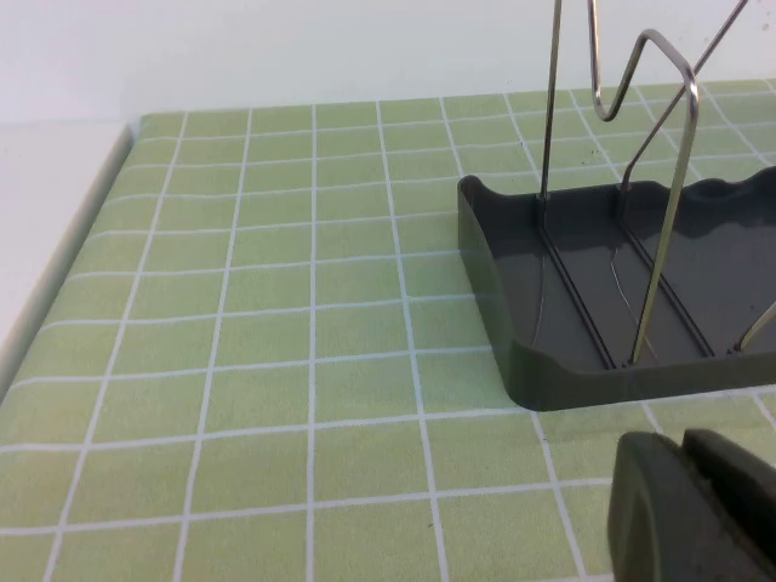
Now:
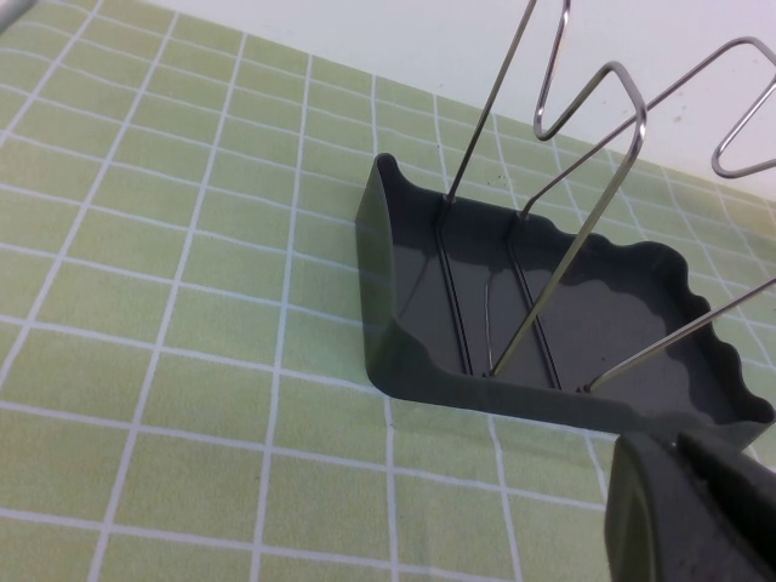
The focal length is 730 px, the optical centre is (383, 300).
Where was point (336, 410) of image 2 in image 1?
[487, 439]
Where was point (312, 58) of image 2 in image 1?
[379, 104]
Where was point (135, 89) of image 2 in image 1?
[233, 194]
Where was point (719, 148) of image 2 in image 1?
out of view
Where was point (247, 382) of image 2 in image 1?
[398, 436]
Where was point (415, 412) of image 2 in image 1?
[565, 420]
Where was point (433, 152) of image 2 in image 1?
[518, 151]
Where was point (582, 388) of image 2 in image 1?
[732, 348]
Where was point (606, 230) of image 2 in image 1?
[720, 170]
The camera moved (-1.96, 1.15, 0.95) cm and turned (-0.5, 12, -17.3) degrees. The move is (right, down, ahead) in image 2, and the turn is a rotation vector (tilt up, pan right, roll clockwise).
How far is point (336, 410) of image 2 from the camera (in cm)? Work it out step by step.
In image 1: (487, 439)
Lens distortion: small
Without the rotation = (487, 439) rotated by (0.5, -12, 17.3) degrees = (291, 434)
Disparity in x = 291 - 336 = -45 px
Pixels from centre = 291 - 383 = -92 px
Depth = (focal length * move right - pixels from centre * move ahead) / disparity = (730 * (-1.96) - (-92) * 0.95) / (-45) = (-1430.8 - (-87.4)) / (-45) = -1343.4 / (-45) = 29.9 cm
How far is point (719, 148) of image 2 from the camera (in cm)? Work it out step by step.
In image 1: out of view, so can't triangulate
Estimated depth: about 56.8 cm
